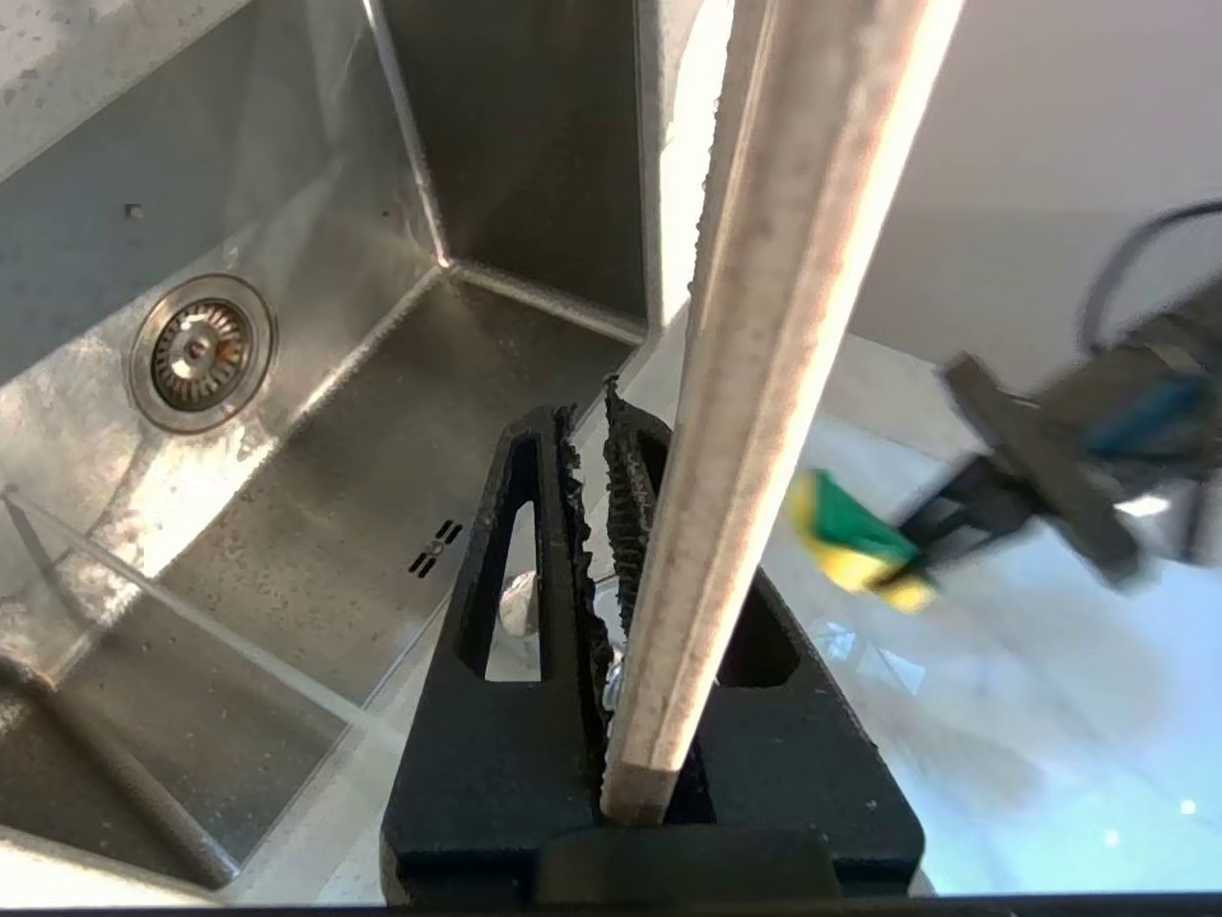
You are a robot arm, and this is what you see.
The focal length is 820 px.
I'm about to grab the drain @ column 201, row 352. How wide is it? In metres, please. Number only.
0.114
